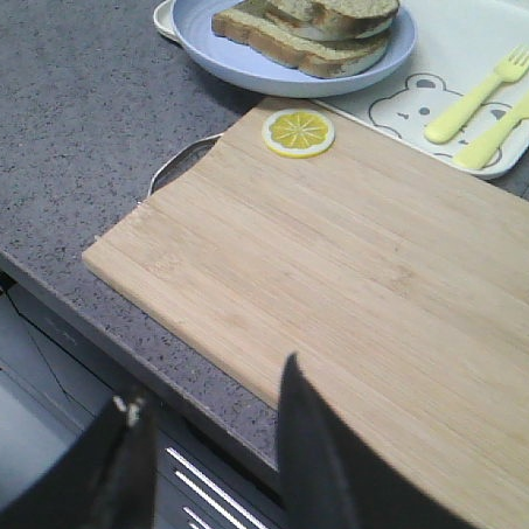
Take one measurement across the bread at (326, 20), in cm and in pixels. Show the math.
Real span ≈ 10.2 cm
Endpoints: (272, 20), (391, 20)
Span in pixels = 391 - 272 = 119 px
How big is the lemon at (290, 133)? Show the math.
Real span ≈ 5.8 cm
Endpoints: (262, 133), (334, 133)
Span in pixels = 334 - 262 = 72 px
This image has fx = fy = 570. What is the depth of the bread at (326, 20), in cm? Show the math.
Depth = focal length * real span / span in pixels = 570 * 10.2 / 119 = 48.9 cm
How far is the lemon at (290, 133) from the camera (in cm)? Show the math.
Depth = focal length * real span / span in pixels = 570 * 5.8 / 72 = 45.9 cm
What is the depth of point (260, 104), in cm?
49.5
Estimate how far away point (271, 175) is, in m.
0.45
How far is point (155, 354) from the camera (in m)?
0.37
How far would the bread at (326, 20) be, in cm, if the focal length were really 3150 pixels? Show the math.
Depth = focal length * real span / span in pixels = 3150 * 10.2 / 119 = 270.0 cm
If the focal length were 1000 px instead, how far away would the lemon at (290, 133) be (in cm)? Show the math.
Depth = focal length * real span / span in pixels = 1000 * 5.8 / 72 = 80.6 cm
